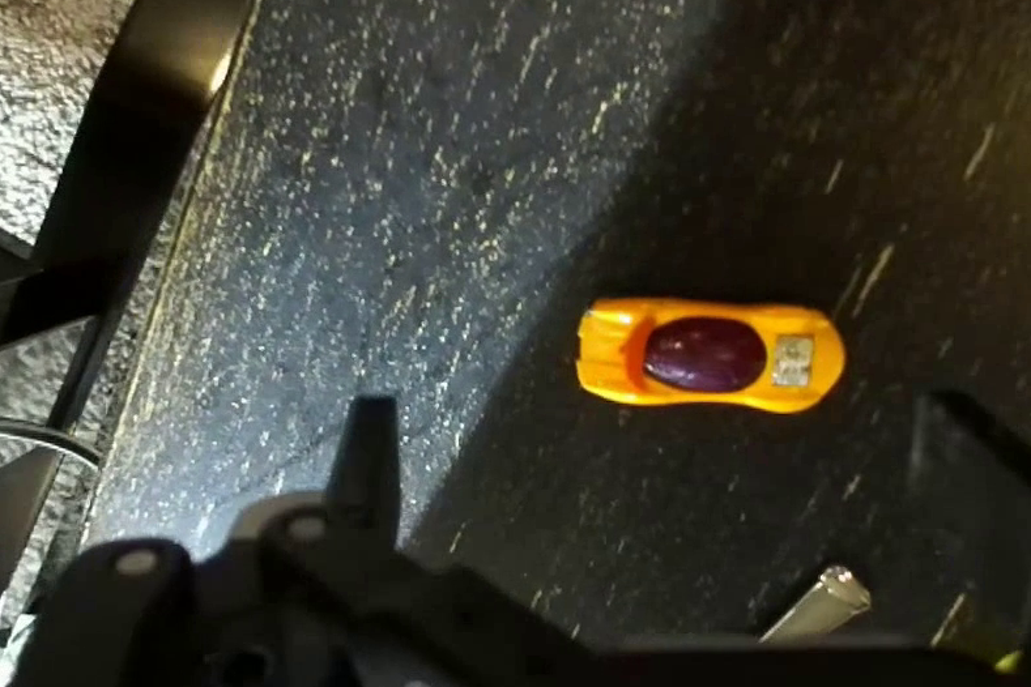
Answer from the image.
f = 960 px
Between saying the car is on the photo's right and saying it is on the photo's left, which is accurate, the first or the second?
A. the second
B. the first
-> B. the first
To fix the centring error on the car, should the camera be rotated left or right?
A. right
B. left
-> A. right
